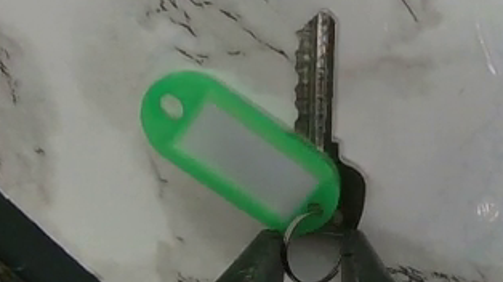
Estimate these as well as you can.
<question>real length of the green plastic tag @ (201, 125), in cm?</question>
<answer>5.0 cm</answer>
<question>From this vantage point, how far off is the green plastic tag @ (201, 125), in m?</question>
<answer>0.139 m</answer>
